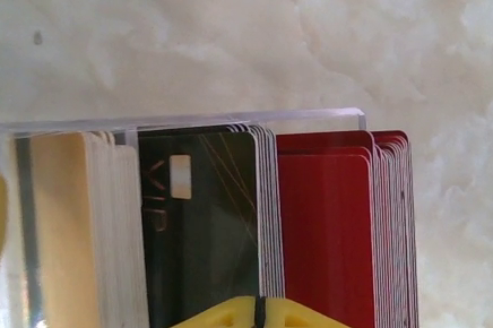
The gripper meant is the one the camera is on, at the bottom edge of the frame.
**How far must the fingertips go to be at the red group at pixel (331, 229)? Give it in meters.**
0.03

